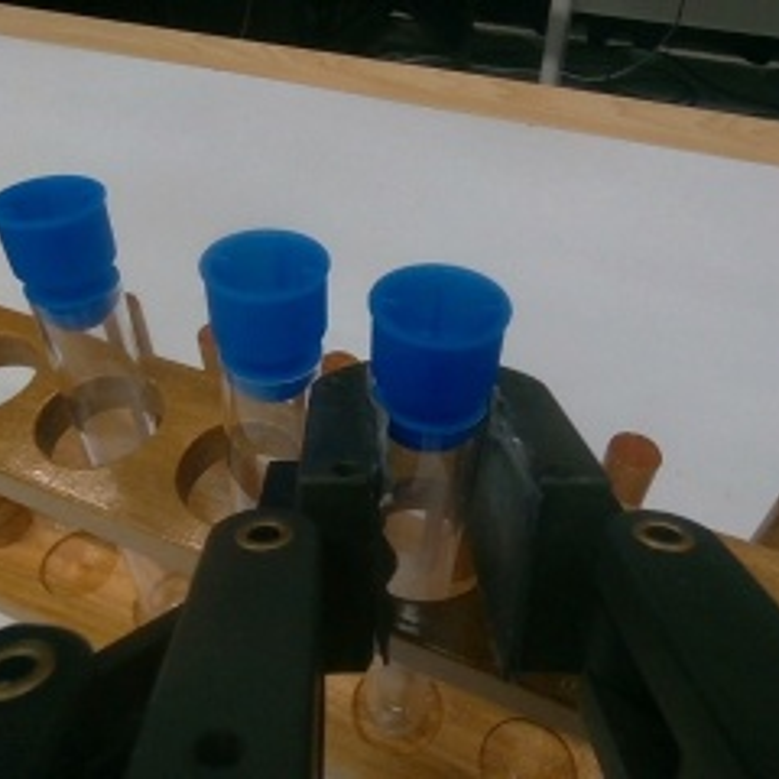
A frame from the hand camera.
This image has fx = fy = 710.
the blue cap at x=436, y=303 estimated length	0.7 inches
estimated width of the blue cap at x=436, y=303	0.5 inches
